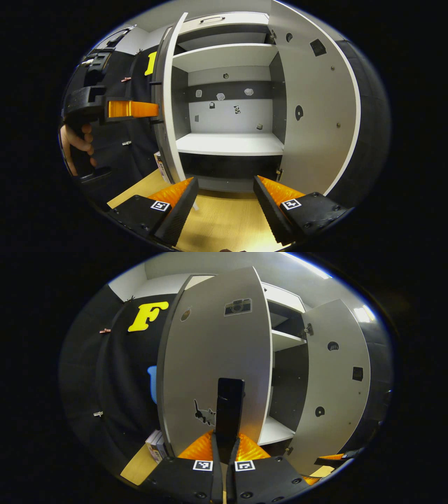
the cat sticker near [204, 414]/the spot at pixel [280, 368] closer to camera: cat sticker near [204, 414]
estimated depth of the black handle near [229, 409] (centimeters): 10.7
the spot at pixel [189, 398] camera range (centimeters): 19.0
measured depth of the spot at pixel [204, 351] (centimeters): 16.5
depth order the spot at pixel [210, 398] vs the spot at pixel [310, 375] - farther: spot at pixel [310, 375]
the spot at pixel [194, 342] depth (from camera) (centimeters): 17.7
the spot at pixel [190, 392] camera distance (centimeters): 18.7
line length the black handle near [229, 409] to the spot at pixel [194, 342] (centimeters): 13.9
